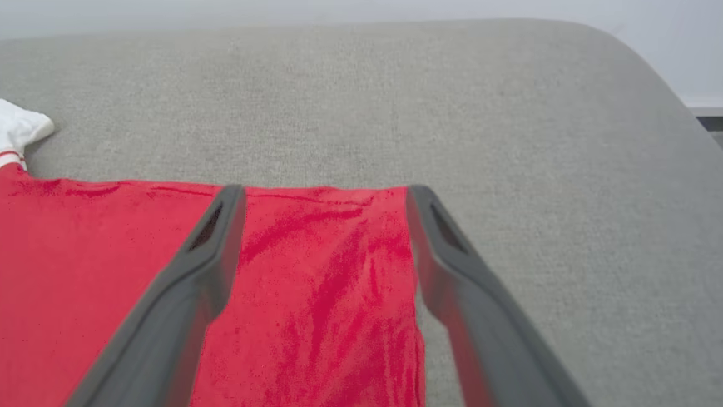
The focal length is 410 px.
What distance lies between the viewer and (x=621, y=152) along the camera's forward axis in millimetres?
316

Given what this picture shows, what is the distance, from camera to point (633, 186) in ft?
0.973

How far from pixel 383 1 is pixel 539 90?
0.333 metres

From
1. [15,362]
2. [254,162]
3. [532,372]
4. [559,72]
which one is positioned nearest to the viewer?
[532,372]

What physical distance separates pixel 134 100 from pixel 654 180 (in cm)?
40.6

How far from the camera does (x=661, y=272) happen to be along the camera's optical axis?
0.259m

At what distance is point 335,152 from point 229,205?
0.206 meters

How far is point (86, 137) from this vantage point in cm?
29.9

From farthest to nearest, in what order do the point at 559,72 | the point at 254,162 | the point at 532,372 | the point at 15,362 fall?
1. the point at 559,72
2. the point at 254,162
3. the point at 15,362
4. the point at 532,372

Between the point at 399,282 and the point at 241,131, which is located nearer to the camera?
the point at 399,282

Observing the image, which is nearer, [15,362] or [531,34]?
[15,362]

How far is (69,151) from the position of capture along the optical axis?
0.289 metres

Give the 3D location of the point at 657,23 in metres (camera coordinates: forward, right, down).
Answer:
(0.641, 0.454, -0.276)

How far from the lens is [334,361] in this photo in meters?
0.216

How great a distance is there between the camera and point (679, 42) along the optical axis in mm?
669

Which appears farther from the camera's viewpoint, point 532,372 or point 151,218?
point 151,218

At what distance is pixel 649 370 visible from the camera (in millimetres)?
228

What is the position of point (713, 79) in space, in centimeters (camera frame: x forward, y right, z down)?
(73.1, 60.6, -21.4)

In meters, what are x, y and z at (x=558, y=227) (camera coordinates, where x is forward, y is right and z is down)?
(0.272, 0.123, 0.015)

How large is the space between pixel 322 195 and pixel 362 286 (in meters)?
0.067

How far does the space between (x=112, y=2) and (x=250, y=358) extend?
1.999 feet

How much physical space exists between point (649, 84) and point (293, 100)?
1.048 feet

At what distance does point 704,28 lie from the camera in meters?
0.651
